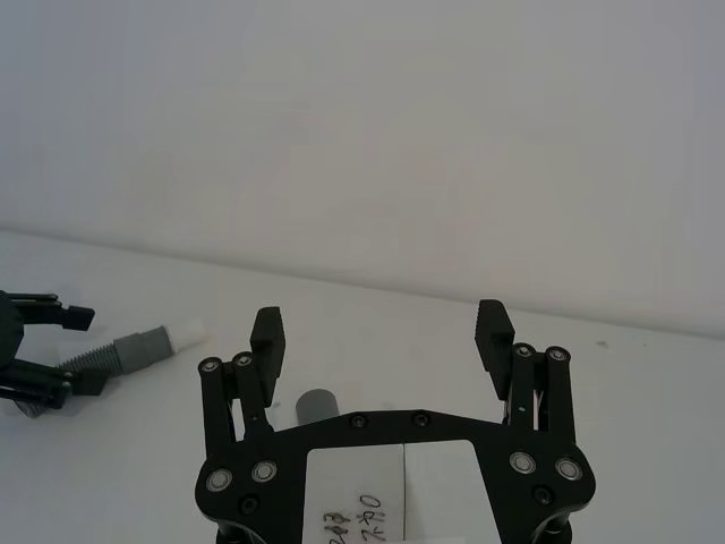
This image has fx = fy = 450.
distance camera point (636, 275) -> roughly 37.2 centimetres
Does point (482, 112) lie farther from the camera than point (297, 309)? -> nope
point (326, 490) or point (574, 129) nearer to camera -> point (326, 490)
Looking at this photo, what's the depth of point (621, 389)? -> roughly 33.0 centimetres
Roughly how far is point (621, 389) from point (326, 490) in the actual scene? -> roughly 30.7 centimetres
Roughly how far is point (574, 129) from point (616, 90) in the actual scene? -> roughly 3.5 centimetres
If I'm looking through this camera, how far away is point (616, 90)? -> roughly 30.6 centimetres
